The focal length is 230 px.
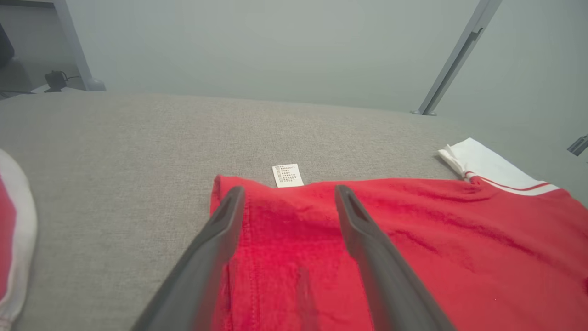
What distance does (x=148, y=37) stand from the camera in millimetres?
508

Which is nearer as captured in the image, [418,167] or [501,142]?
[418,167]

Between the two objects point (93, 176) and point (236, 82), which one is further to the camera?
point (236, 82)

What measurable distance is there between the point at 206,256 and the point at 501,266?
0.772ft

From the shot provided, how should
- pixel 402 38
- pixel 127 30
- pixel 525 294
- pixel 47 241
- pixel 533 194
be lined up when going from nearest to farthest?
pixel 47 241, pixel 525 294, pixel 533 194, pixel 127 30, pixel 402 38

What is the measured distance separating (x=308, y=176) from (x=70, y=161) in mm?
216

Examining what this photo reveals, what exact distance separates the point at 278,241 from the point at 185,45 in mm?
574

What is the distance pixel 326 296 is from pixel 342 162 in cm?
14.4

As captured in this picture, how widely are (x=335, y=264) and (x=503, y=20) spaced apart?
34.20 inches

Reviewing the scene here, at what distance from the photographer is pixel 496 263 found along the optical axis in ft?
0.59

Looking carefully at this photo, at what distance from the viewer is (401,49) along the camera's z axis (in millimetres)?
612

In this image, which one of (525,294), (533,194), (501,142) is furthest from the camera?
(501,142)

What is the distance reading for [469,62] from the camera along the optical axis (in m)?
0.67

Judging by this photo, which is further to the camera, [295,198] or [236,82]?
[236,82]

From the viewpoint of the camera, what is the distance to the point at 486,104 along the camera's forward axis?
0.79 m

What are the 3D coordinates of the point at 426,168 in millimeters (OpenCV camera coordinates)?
(159, -8, 267)

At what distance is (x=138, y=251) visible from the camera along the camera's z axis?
145 mm

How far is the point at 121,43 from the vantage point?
0.51 m

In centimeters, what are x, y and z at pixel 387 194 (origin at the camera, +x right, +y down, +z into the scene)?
(8.6, 1.7, 20.7)

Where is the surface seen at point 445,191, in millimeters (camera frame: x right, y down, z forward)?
(155, 16, 226)

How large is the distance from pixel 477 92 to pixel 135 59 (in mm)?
1048

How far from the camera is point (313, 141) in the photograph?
26.9cm

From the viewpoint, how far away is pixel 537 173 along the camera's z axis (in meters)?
0.32
